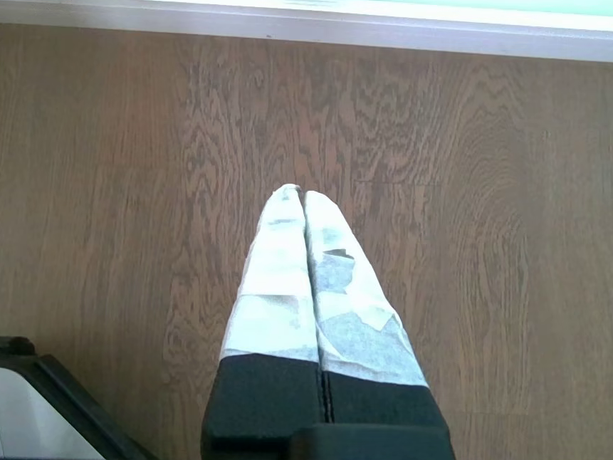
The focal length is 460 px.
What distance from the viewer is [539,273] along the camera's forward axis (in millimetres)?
740

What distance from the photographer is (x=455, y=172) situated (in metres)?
0.74

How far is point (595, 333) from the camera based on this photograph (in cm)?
74.1

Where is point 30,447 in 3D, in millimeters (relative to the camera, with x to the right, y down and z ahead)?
(-249, 196, 386)

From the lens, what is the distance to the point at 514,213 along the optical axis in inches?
29.40

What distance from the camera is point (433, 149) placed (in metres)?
0.74

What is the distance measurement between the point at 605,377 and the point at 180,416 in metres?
0.64

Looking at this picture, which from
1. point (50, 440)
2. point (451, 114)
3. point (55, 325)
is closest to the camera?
point (50, 440)

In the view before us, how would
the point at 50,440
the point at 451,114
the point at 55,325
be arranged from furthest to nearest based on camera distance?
the point at 451,114 → the point at 55,325 → the point at 50,440

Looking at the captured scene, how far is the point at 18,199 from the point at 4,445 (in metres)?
0.40

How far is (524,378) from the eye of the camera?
28.19 inches

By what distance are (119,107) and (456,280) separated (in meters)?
0.59

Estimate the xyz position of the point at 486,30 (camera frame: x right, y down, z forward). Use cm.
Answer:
(27.2, -30.6, 72.8)

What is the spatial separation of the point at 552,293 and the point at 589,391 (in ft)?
0.50

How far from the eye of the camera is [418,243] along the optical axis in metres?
0.72

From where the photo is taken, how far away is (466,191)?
0.74 meters

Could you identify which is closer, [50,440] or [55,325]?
[50,440]

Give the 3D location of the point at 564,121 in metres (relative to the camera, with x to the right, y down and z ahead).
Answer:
(0.411, -0.175, 0.778)

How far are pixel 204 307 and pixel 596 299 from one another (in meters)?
0.60

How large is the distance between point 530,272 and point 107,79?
72.7 centimetres

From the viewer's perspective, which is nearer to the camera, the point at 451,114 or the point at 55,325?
the point at 55,325

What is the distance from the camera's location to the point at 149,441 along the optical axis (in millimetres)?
627

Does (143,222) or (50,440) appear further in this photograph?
(143,222)
